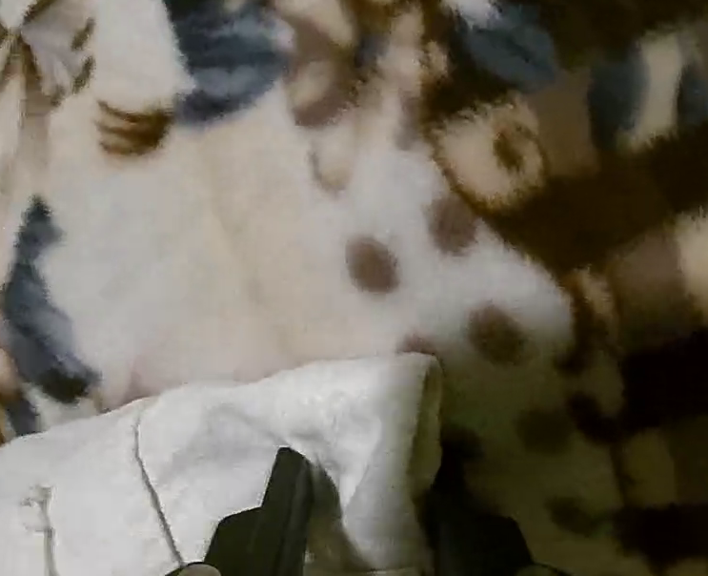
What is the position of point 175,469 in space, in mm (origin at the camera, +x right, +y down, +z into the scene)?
(-43, 43, 132)

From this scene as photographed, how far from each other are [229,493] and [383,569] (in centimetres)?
4.0

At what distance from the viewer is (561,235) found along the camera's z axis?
0.307 feet

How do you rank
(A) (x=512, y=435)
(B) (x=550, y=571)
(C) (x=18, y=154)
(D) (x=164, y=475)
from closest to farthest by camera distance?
(B) (x=550, y=571) < (A) (x=512, y=435) < (D) (x=164, y=475) < (C) (x=18, y=154)

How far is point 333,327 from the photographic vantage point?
0.379ft

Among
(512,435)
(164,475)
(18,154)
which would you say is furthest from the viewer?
(18,154)

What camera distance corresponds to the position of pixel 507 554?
8.2 centimetres

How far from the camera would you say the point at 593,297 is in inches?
3.59

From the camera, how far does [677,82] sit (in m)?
0.080

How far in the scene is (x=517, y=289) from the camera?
98 millimetres

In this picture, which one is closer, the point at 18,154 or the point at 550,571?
the point at 550,571

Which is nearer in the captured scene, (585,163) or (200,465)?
(585,163)

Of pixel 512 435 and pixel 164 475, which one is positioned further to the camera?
pixel 164 475

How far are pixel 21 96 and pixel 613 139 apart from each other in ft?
0.622

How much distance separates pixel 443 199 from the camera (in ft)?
0.338

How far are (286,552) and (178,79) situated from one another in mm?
109

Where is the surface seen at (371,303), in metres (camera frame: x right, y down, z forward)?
(0.003, 0.003, 0.111)

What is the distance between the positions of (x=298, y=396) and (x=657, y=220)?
72mm

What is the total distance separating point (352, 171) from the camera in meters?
0.110

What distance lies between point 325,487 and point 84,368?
0.093 metres

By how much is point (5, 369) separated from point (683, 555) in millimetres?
217

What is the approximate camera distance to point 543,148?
0.094 meters

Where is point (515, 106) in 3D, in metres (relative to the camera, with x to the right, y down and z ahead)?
(0.028, -0.032, 0.096)
